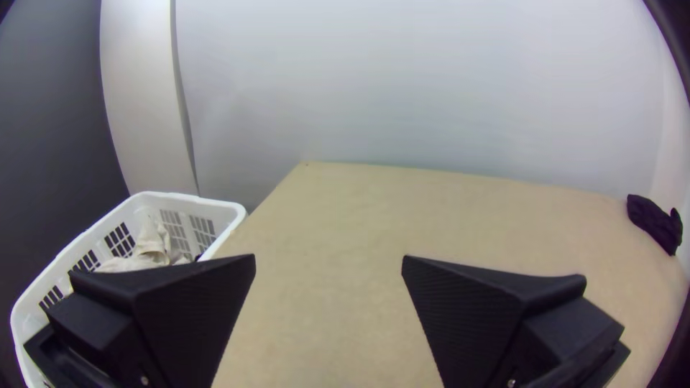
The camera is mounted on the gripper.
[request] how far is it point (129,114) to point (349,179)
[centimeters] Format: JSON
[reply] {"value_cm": 91.4}
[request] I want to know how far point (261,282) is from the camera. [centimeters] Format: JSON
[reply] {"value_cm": 28.0}
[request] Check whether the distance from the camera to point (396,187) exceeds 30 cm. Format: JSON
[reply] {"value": true}
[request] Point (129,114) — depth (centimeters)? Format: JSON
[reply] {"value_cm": 71.3}
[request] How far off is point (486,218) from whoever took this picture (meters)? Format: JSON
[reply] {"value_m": 0.365}
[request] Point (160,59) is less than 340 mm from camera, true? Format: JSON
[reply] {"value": false}
